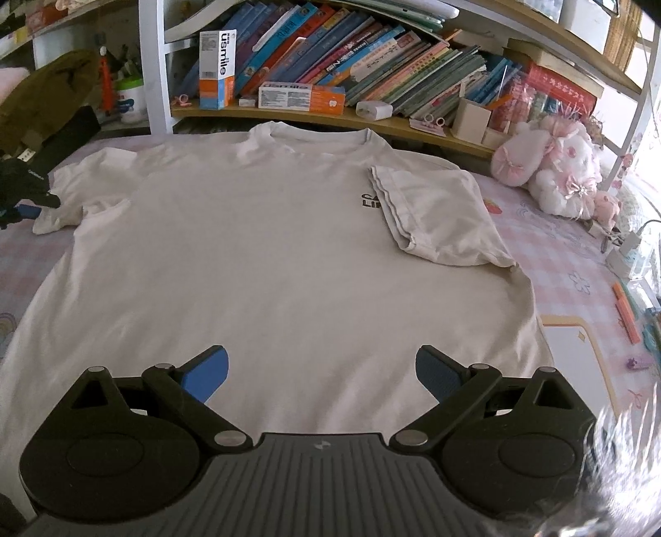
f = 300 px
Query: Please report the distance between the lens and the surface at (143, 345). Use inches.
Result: 7.9 inches.
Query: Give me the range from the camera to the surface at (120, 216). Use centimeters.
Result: 29.8 centimeters.
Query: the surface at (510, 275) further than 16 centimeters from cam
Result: Yes.
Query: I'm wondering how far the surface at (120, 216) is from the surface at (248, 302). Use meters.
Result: 0.201 meters.
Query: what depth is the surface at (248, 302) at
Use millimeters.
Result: 241 millimeters.
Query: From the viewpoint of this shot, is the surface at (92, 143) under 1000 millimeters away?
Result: Yes.
